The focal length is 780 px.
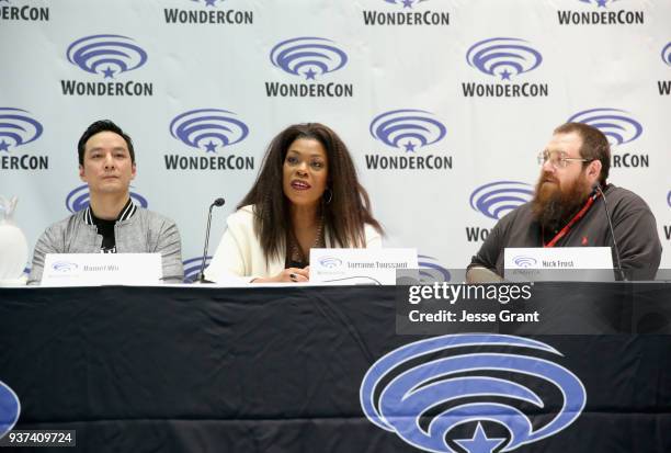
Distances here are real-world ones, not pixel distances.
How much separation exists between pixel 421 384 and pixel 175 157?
258 cm

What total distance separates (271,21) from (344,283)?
2.40 metres

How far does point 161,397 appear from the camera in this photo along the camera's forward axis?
8.04ft

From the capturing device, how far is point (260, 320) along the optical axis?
2518mm

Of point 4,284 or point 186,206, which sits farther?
point 186,206

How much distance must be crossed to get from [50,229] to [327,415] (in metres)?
1.96

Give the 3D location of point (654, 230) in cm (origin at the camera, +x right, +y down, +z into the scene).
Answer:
(150, 2, 365)

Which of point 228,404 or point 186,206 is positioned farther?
point 186,206

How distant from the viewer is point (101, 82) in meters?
4.53

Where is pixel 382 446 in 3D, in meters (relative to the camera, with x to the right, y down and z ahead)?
(0.15, 0.69, 2.42)

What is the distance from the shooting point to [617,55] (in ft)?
15.3

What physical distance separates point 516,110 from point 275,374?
2.77m

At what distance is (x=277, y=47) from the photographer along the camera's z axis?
181 inches

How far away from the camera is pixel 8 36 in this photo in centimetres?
449

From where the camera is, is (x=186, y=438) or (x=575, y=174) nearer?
(x=186, y=438)

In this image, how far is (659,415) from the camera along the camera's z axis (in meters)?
2.47

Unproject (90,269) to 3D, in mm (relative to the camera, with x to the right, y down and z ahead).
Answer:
(-857, 149, 2711)

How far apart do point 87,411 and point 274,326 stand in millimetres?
643

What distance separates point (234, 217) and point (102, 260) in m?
1.09

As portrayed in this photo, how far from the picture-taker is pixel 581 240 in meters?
3.75

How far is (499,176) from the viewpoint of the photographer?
462cm
